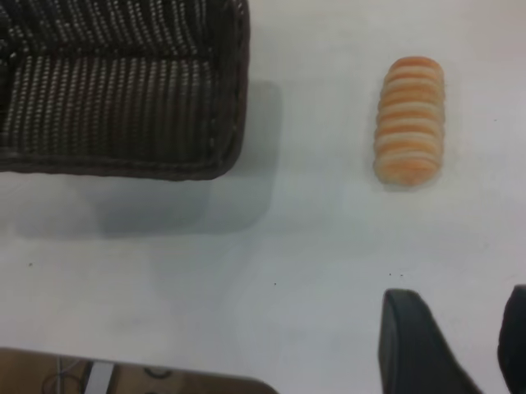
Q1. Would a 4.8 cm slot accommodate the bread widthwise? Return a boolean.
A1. False

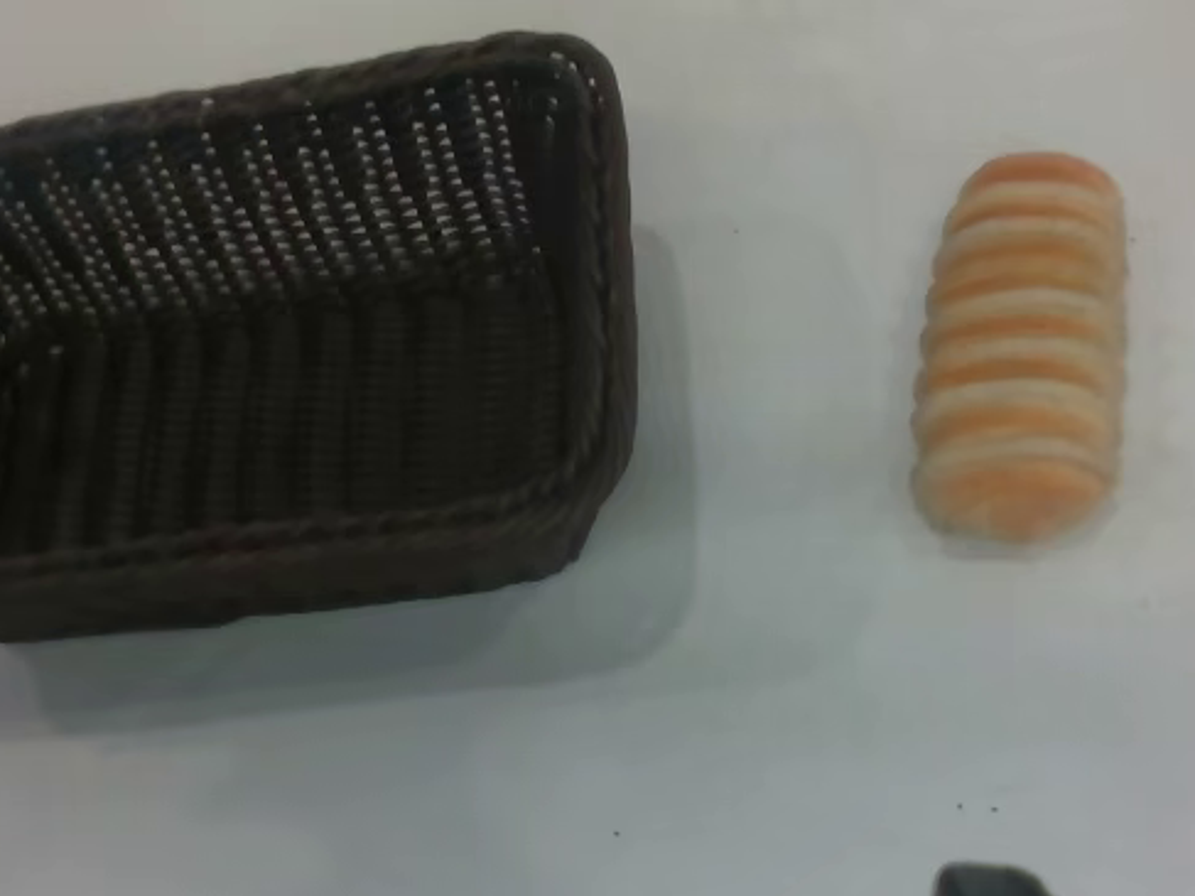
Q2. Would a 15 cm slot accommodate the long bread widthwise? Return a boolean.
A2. True

